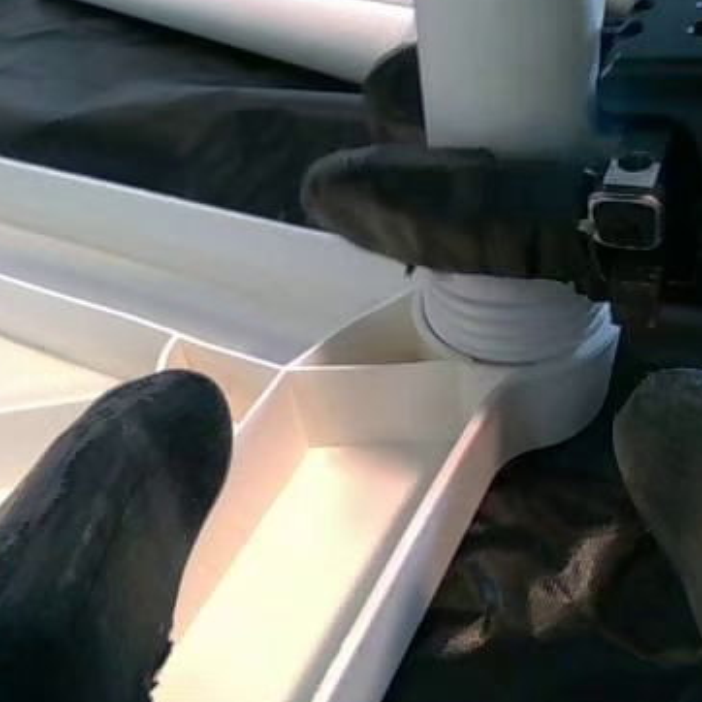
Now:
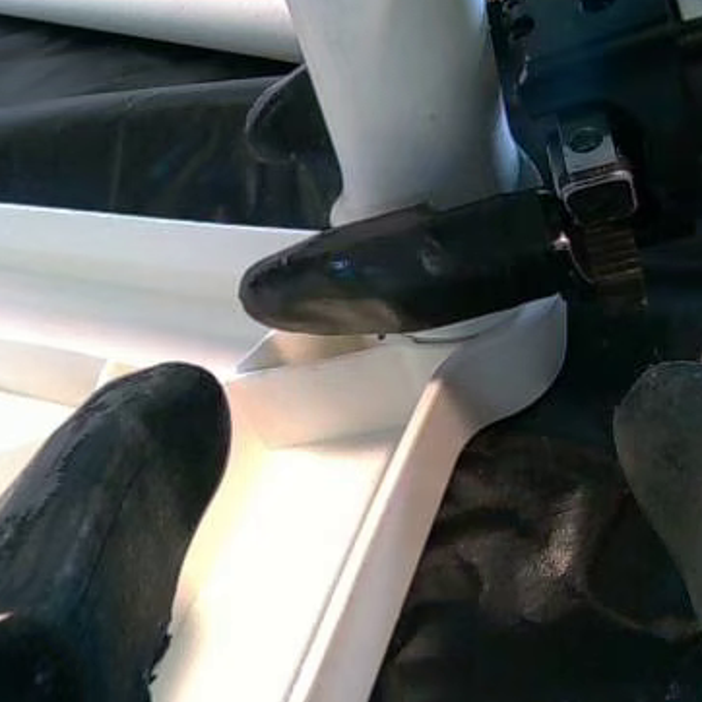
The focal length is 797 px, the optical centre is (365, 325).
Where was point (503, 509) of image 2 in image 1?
[526, 532]
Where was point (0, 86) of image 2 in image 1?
[76, 66]
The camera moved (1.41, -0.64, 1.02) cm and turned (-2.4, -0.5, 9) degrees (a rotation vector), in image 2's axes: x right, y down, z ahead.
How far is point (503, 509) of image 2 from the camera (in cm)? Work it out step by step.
Same point in image 1: (526, 532)
Lens distortion: small
Without the rotation = (526, 532) rotated by (2.4, 0.5, -9) degrees = (559, 469)
Disparity in x = 559 − 503 = 56 px
Pixels from centre = 559 − 365 = 194 px
Depth = (focal length × move right − pixels from centre × move ahead) ÷ disparity = (797 × 1.41 − 194 × 1.02) ÷ 56 = (1123.77 − 197.88) ÷ 56 = 925.89 ÷ 56 = 16.5 cm
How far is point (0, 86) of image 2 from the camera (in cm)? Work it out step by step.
Same point in image 1: (76, 66)
Lens distortion: small
Without the rotation = (76, 66) rotated by (2.4, 0.5, -9) degrees = (40, 78)
Disparity in x = 40 − 0 = 40 px
Pixels from centre = 40 − 365 = -325 px
Depth = (focal length × move right − pixels from centre × move ahead) ÷ disparity = (797 × 1.41 − (-325) × 1.02) ÷ 40 = (1123.77 − (-331.5)) ÷ 40 = 1455.27 ÷ 40 = 36.4 cm
